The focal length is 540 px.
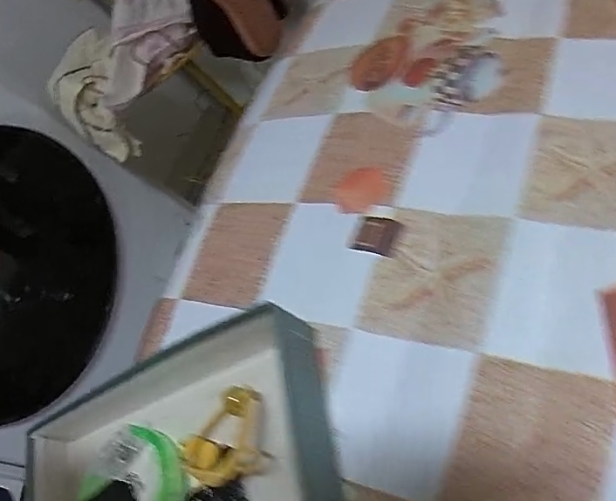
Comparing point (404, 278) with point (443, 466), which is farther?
point (404, 278)

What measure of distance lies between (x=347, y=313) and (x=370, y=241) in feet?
0.129

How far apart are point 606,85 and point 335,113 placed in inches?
6.28

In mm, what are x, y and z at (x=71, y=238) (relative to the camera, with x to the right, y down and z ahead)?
(-422, -44, 901)

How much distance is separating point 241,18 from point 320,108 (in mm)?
486

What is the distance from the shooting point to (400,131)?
294mm

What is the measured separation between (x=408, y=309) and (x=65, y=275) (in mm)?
811

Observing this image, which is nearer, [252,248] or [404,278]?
[404,278]

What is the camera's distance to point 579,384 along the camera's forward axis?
7.12 inches

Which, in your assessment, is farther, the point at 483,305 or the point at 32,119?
the point at 32,119

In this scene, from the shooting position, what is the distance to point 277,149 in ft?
1.120

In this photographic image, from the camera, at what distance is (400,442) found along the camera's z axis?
0.688ft

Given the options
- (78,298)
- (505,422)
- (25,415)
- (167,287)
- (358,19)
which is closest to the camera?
(505,422)

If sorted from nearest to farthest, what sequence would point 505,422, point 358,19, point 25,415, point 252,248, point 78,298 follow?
point 505,422
point 252,248
point 358,19
point 25,415
point 78,298

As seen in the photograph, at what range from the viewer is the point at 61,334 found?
0.886 m

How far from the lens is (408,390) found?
219mm

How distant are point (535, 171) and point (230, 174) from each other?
0.197 meters

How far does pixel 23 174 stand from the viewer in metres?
0.816

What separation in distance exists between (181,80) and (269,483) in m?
1.286

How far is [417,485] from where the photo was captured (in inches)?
7.75

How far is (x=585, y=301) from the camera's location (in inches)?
7.70

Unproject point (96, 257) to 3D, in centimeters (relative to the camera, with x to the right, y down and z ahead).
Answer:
(-39.0, -0.7, 94.5)

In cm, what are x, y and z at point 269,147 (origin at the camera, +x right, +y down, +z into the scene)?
(-2.6, -6.8, 34.8)
